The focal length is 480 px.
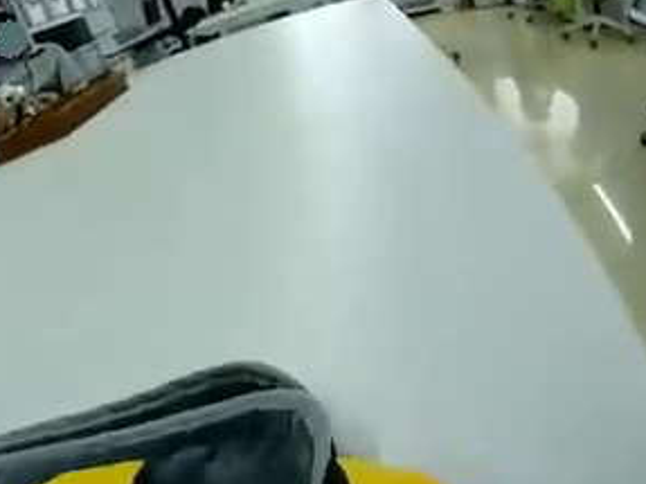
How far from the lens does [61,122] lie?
34.26 inches

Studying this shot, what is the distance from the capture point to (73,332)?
25.7cm

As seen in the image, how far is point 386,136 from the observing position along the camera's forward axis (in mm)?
373

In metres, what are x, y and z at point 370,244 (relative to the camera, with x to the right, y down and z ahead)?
(0.025, 0.001, 0.256)

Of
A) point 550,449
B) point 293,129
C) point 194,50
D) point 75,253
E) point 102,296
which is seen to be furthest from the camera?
point 194,50

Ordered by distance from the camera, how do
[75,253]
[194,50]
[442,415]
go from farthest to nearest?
[194,50] → [75,253] → [442,415]

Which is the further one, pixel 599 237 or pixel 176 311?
pixel 599 237

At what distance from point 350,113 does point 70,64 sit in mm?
2235

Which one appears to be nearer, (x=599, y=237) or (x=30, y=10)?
(x=599, y=237)

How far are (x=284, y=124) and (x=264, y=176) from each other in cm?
11.7

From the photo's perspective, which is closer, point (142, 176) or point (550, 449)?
point (550, 449)

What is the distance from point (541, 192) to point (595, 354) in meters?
0.123

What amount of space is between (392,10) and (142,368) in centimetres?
96.1

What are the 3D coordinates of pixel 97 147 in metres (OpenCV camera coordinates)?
(-0.335, -0.147, 0.654)

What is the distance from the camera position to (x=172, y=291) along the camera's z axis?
0.268 metres

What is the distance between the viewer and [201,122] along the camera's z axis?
57.5 cm

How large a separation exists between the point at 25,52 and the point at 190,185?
220.6 cm

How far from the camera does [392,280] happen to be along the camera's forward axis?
8.93 inches

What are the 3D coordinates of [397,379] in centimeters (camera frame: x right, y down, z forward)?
(3.0, 5.2, 17.7)

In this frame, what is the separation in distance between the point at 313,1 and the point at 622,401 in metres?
2.894

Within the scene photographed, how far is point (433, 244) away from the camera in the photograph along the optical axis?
24.2cm

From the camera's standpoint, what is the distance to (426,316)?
0.201 m

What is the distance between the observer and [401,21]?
2.622 feet
